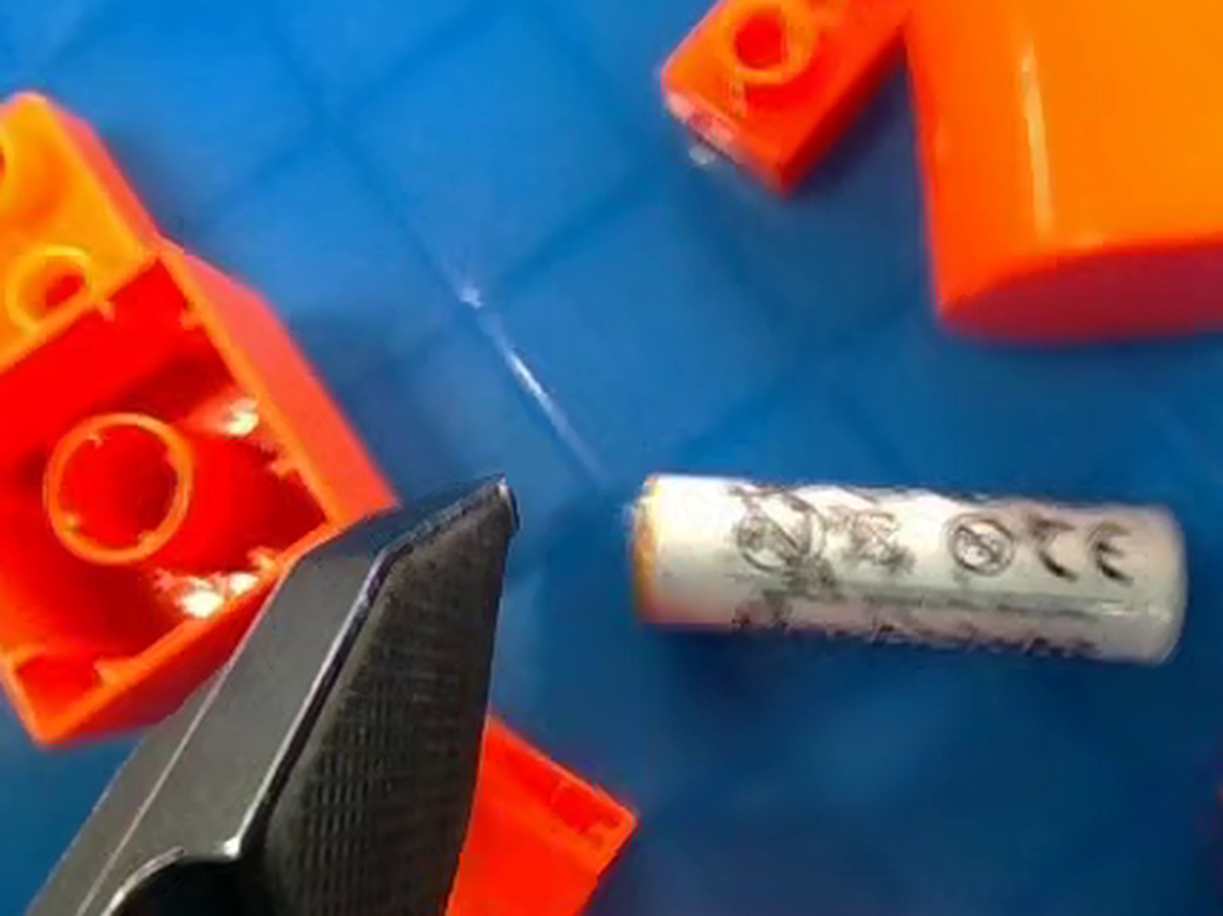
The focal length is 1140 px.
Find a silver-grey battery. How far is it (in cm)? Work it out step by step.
Pixel: (911, 569)
Edges: (636, 551), (1183, 587)
Span in pixels = √((1183 - 636)² + (587 - 551)²) = 548 px
True span ≈ 4.8 cm
Distance from the camera = focal length · true span / span in pixels = 1140 · 4.8 / 548 = 10.0 cm
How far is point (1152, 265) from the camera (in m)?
0.089
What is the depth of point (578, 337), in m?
0.117
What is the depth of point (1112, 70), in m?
0.085
